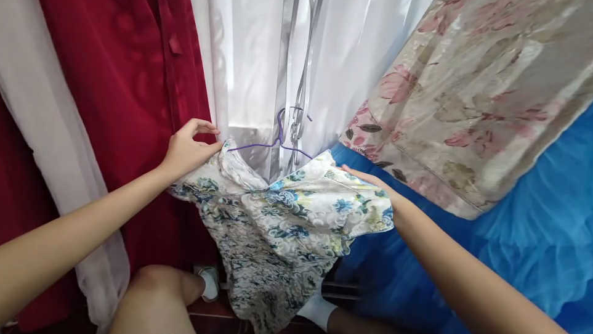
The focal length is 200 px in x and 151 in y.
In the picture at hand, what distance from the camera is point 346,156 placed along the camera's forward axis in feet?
2.044

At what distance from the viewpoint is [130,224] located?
54.1 centimetres

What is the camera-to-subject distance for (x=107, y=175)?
39.4cm

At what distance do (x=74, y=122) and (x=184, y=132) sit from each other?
185 mm

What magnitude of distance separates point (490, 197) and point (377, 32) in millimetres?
618

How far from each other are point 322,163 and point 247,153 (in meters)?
0.521

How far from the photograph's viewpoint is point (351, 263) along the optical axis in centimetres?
70.0

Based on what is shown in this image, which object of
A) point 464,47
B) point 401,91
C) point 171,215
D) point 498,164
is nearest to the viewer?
point 498,164

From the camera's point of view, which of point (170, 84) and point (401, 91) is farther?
point (401, 91)

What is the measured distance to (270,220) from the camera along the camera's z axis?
40.6 centimetres

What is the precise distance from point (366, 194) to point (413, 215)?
0.072m

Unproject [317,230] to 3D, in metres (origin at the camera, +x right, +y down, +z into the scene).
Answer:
(0.036, 0.152, 0.395)

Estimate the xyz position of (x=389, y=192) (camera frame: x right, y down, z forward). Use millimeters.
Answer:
(154, 55, 358)

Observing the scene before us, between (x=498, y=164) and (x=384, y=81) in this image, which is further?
(x=384, y=81)

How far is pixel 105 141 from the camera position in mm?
351

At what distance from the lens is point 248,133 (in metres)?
0.727

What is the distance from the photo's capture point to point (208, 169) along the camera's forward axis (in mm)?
388

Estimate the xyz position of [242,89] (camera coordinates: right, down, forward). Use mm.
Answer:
(-189, -364, 642)

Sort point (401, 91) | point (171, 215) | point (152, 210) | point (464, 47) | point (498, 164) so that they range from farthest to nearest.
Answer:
1. point (171, 215)
2. point (152, 210)
3. point (401, 91)
4. point (464, 47)
5. point (498, 164)

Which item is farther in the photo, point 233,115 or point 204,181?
point 233,115

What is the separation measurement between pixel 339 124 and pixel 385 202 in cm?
45.2

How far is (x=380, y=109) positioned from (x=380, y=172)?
0.752 feet

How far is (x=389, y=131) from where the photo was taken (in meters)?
0.545
